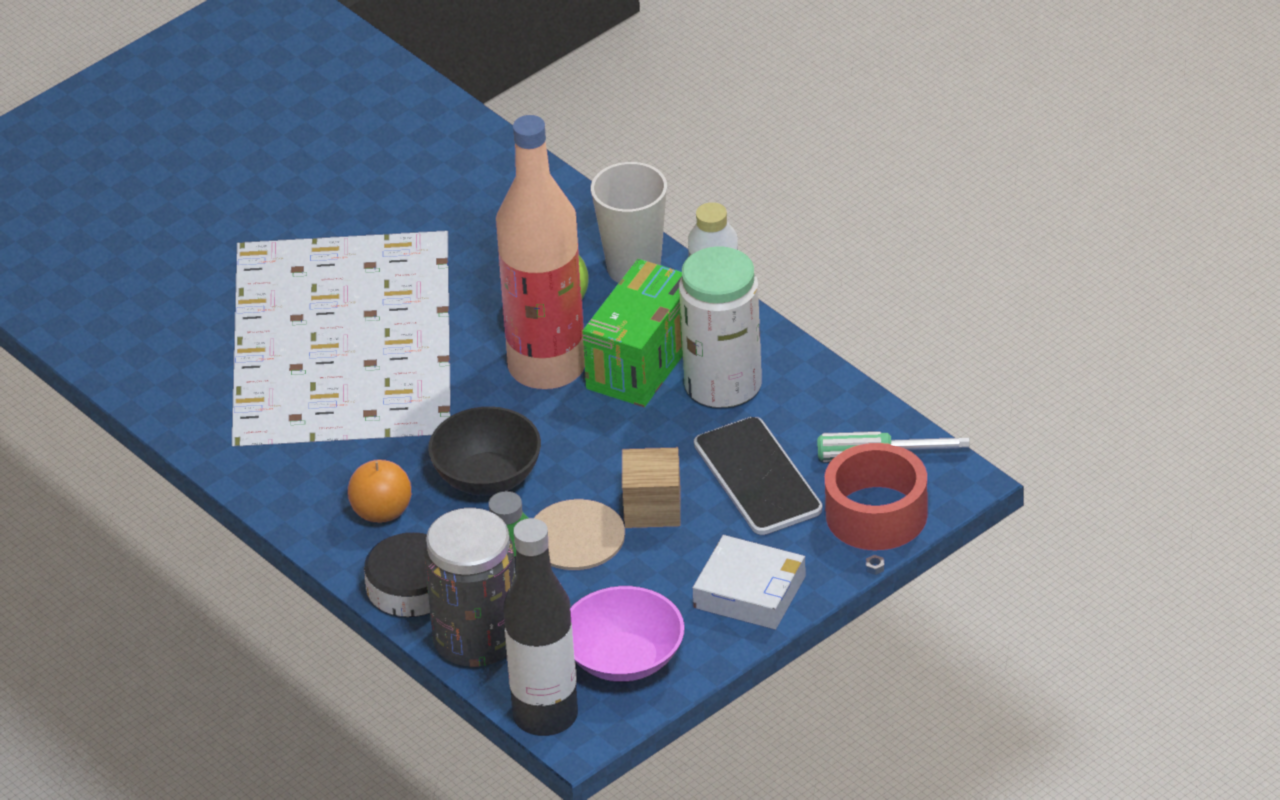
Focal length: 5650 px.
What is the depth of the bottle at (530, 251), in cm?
536.0
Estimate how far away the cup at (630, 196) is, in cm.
559.3
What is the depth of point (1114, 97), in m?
6.726
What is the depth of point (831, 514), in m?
5.288
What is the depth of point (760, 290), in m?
6.500
